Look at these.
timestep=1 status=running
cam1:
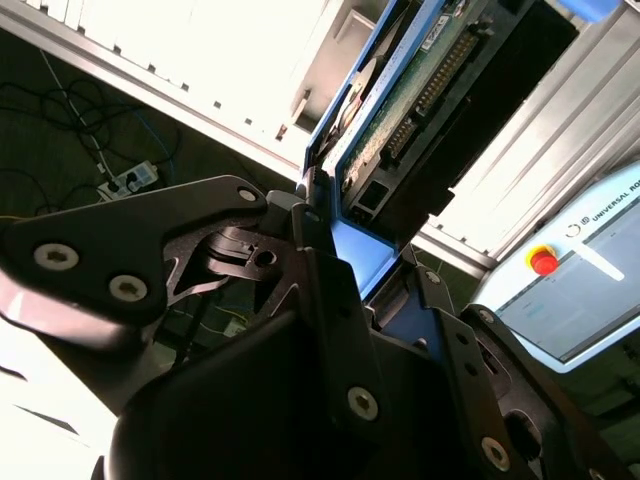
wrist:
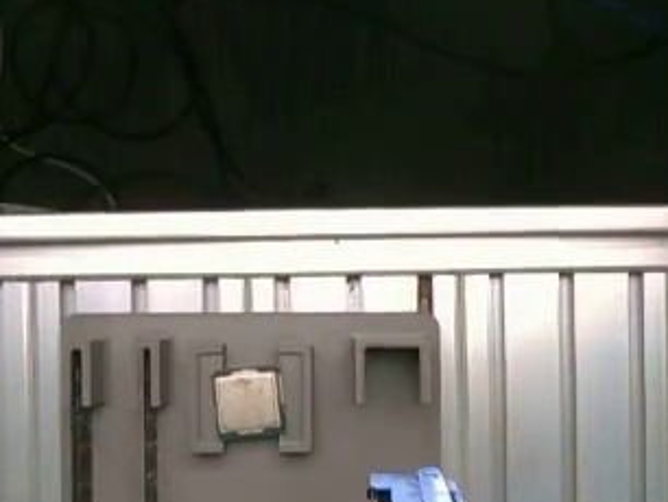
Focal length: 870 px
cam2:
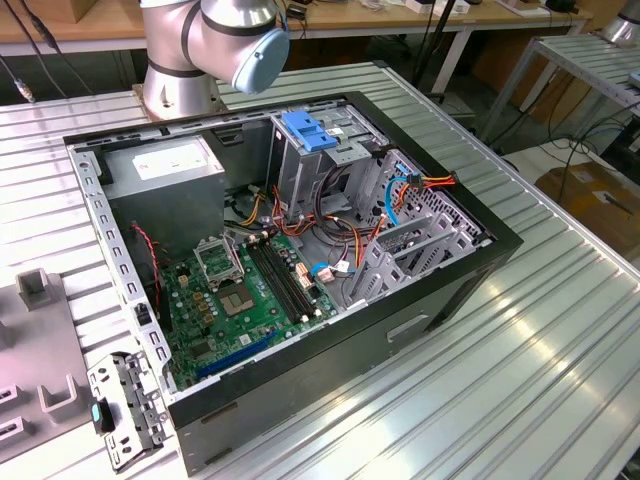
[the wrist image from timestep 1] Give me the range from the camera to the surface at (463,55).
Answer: 4.4 ft
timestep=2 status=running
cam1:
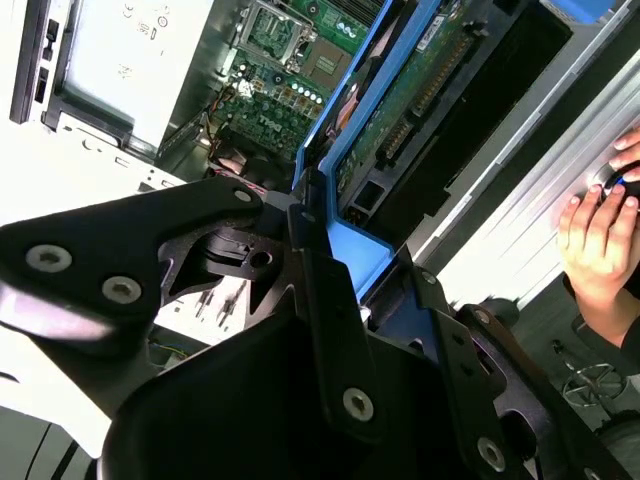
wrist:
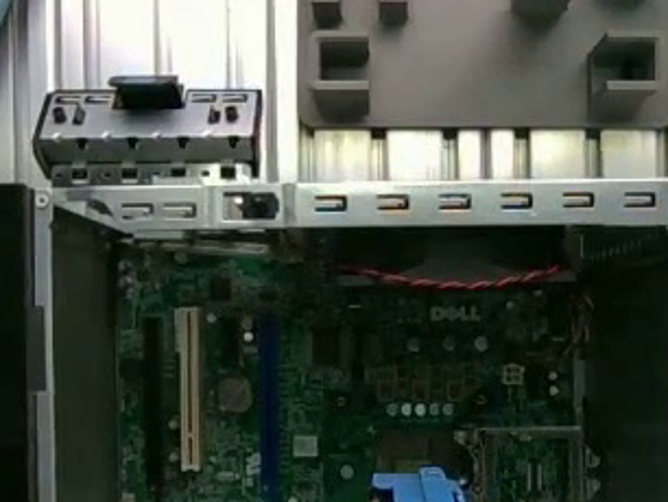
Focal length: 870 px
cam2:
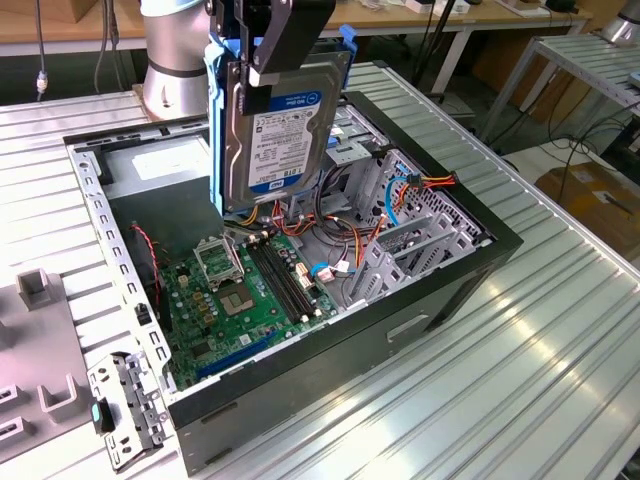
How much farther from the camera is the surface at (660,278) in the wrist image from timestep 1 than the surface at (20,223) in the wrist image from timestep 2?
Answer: 0.5 ft
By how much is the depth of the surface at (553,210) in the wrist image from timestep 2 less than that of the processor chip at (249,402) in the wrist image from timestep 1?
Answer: 0.5 ft
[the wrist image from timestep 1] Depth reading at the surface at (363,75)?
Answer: 4.4 ft
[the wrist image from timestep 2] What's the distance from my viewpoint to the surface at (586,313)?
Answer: 1.5 ft
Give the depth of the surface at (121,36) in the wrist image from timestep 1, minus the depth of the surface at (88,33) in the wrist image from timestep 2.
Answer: 2.9 ft
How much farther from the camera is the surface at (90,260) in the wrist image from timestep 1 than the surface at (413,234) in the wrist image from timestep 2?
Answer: 0.6 ft
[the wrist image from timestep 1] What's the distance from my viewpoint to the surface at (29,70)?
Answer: 4.5 ft
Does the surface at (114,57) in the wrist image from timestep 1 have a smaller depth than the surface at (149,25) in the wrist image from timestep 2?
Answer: No
